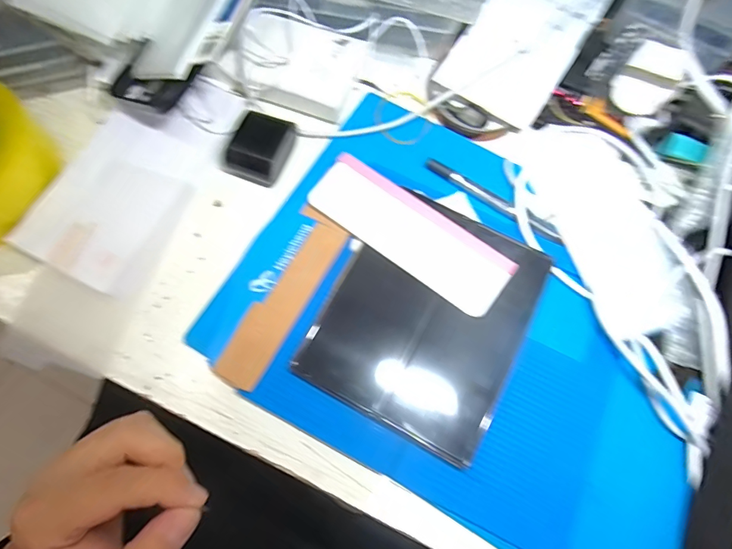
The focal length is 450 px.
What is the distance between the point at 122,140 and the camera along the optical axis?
1.140 ft

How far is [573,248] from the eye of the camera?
32.9cm

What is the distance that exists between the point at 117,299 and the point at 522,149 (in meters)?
0.33

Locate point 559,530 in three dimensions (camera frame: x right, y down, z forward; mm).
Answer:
(118, 157, 277)

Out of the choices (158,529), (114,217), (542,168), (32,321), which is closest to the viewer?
(158,529)

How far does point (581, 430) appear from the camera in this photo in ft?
0.96

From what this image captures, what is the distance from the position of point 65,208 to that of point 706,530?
18.66 inches

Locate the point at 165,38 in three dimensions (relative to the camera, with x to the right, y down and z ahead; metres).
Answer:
(-0.158, -0.186, 0.348)

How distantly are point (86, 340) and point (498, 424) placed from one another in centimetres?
27.7

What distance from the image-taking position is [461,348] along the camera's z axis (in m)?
0.30

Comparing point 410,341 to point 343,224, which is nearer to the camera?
point 410,341

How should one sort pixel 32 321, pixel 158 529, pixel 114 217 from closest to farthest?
pixel 158 529, pixel 32 321, pixel 114 217

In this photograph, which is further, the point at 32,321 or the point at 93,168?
the point at 93,168

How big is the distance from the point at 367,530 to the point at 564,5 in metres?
0.50

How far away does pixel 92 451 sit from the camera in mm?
223

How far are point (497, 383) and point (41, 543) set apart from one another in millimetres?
259

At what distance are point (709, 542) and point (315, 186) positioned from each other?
33.8 cm

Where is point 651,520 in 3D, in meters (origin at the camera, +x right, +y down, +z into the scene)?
(0.175, 0.151, 0.280)

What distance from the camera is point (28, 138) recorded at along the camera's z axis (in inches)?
12.19

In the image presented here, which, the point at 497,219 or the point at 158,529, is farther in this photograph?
the point at 497,219

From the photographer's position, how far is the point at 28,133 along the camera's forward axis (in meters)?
0.31

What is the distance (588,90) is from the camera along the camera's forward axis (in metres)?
0.36

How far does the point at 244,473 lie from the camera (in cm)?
41.5
